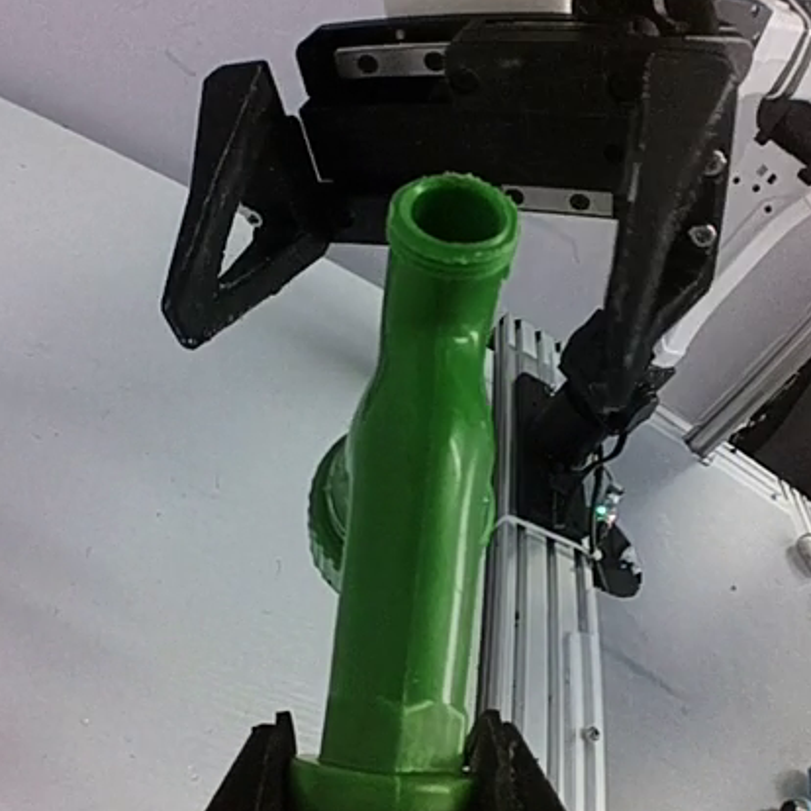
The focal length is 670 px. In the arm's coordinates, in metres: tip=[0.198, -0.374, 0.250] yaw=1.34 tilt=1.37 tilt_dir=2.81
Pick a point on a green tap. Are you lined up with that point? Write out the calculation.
Green tap: at (400, 490)
Going straight down, the gripper lands at: (393, 746)
Error right in the image ≈ -0.014 m
Error up in the image ≈ 0.022 m
Image right, in the arm's axes = (cos(yaw), sin(yaw)) = (cos(1.34), sin(1.34)) = (0.229, 0.973)
Image up, in the arm's axes = (-sin(yaw), cos(yaw)) = (-0.973, 0.229)
Move = error right * image right + error up * image up = -0.014 * (0.229, 0.973) + 0.022 * (-0.973, 0.229) = (-0.025, -0.009) m
Goal = tip + move = (0.198, -0.374) + (-0.025, -0.009) = (0.173, -0.383) m
Distance to move = sqrt((-0.025)^2 + (-0.009)^2) = 0.027 m
Lined up (within 0.02 m)? 0.027 >= 0.02, so no
